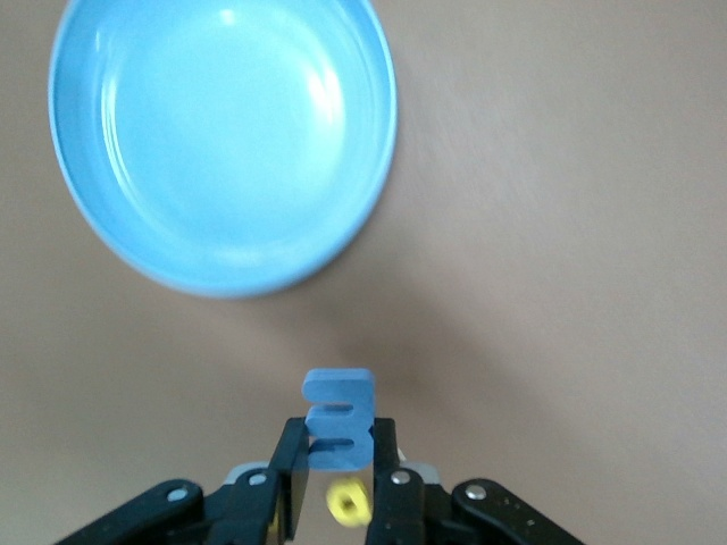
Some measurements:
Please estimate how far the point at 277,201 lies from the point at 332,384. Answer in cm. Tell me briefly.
Best guess: 13.9 cm.

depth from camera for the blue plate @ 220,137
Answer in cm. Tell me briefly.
Maybe 25.4 cm.

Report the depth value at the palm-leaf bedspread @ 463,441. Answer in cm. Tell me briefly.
I can't spot any palm-leaf bedspread.

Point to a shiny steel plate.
I can't tell, because I don't see any shiny steel plate.

